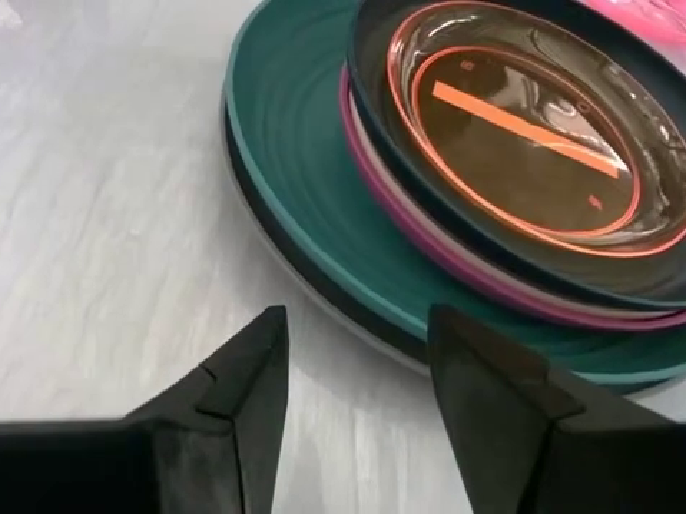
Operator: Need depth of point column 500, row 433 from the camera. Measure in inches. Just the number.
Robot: 2.9
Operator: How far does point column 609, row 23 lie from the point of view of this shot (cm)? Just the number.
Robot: 25.7
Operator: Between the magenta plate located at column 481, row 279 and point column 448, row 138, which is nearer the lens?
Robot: magenta plate located at column 481, row 279
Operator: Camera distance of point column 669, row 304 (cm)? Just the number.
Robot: 16.6
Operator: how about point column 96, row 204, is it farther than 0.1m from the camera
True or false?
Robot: True
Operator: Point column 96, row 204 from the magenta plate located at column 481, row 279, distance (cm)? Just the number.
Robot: 15.6
